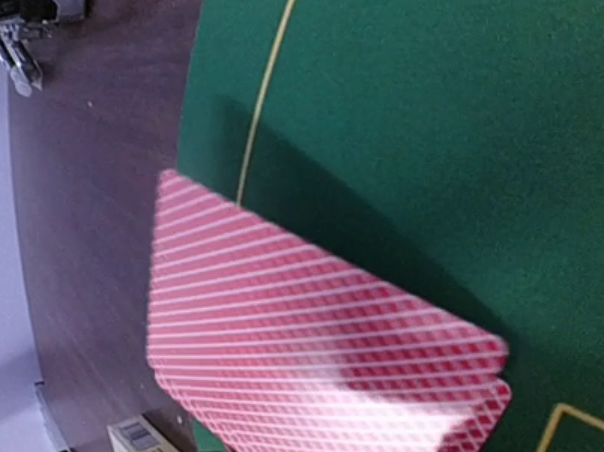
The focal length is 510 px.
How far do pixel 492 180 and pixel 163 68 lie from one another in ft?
0.405

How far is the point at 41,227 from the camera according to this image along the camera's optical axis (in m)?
0.361

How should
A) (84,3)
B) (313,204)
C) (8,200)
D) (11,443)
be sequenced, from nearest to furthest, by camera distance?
(313,204) < (84,3) < (8,200) < (11,443)

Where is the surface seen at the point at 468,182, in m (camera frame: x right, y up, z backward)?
(0.028, 0.007, -0.083)

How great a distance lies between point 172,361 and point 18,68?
0.254 metres

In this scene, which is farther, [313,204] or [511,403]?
[313,204]

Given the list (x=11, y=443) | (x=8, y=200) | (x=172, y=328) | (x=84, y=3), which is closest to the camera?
(x=172, y=328)

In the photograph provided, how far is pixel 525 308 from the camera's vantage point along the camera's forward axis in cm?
7.8

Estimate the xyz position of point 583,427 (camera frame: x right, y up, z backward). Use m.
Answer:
(0.047, -0.034, -0.072)

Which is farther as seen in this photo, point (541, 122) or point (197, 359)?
point (197, 359)

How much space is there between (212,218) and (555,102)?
0.251 ft

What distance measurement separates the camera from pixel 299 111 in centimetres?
11.1

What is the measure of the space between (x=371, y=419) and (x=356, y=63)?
71mm

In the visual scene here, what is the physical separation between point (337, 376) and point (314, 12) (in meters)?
0.076

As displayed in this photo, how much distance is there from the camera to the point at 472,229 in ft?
0.273

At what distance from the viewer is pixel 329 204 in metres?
0.109

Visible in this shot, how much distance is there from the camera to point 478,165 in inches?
3.16

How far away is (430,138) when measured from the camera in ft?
0.284

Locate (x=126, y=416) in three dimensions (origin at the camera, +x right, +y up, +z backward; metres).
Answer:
(-0.103, -0.112, -0.274)

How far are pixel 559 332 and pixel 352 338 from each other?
4.0 centimetres

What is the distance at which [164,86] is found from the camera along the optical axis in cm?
16.4

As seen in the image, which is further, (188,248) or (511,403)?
(188,248)

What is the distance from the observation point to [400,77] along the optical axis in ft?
0.292
